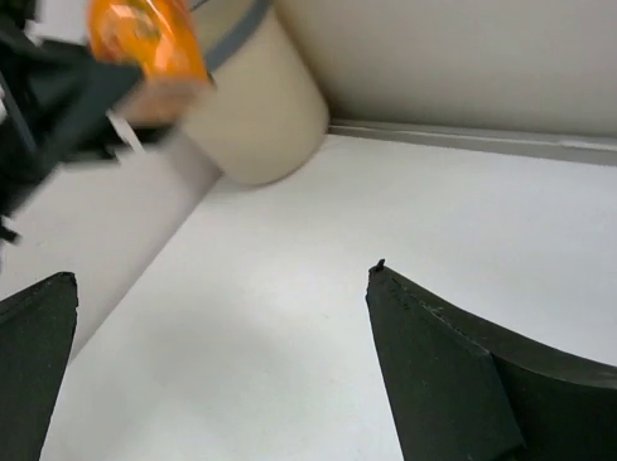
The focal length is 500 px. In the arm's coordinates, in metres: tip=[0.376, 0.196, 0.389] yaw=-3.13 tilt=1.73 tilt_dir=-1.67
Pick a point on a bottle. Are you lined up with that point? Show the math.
Bottle: at (140, 19)
Where the gripper would land if it went straight down: below the picture
Gap right in the picture ≈ -0.033 m
Gap up in the picture ≈ 0.188 m
Picture right, in the arm's axes = (cos(yaw), sin(yaw)) = (cos(-3.13), sin(-3.13)) = (-1.000, -0.012)
Picture up, in the arm's axes = (-sin(yaw), cos(yaw)) = (0.012, -1.000)
Move = gap right * picture right + gap up * picture up = -0.033 * (-1.000, -0.012) + 0.188 * (0.012, -1.000) = (0.035, -0.188) m
New position = tip + move = (0.376, 0.196) + (0.035, -0.188) = (0.411, 0.008) m
Distance to move = sqrt(0.035^2 + (-0.188)^2) = 0.191 m
Lined up (within 0.02 m)? 0.191 >= 0.02, so no
